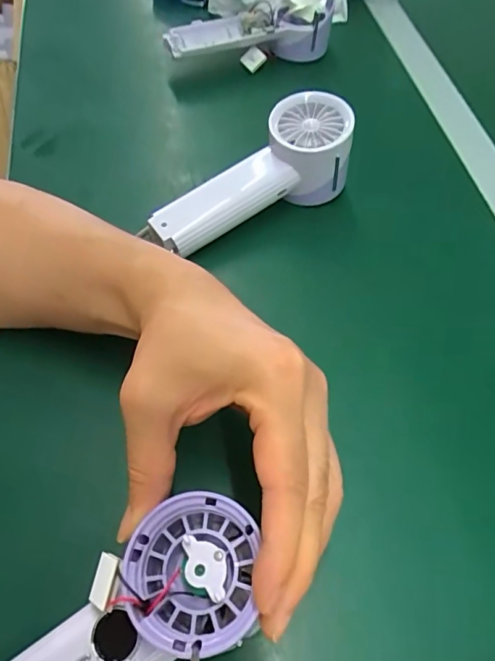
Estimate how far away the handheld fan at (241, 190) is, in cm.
37.9
